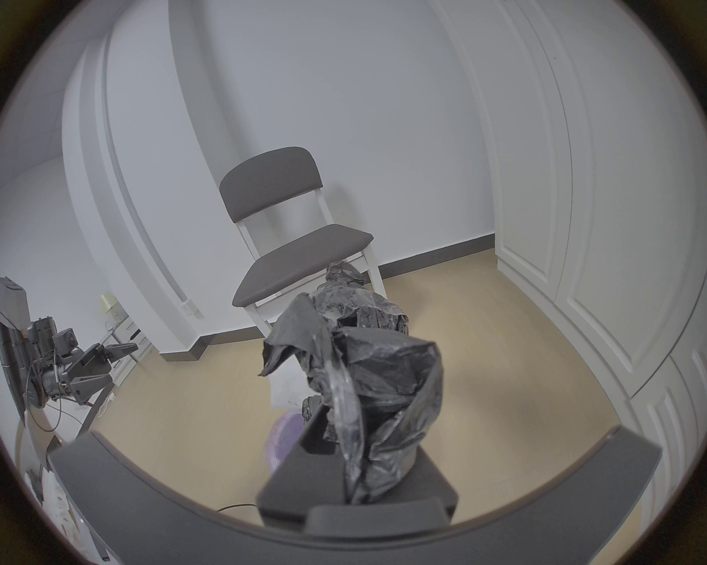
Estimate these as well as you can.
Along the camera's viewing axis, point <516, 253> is 61.4 cm out.
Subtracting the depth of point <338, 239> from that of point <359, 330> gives -44.5 cm.
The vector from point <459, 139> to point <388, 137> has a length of 34.6 cm.
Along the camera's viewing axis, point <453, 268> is 95.6 cm out.
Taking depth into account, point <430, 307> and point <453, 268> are 32.0 cm apart.
